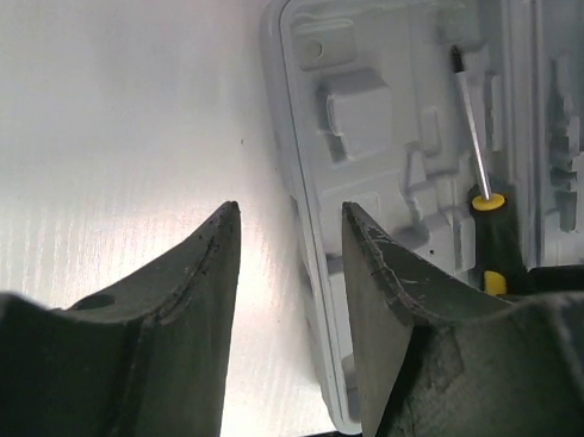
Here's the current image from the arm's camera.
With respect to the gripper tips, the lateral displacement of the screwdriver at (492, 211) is 10 centimetres to the right.
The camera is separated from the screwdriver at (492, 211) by 22 centimetres.
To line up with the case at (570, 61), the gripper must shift right.
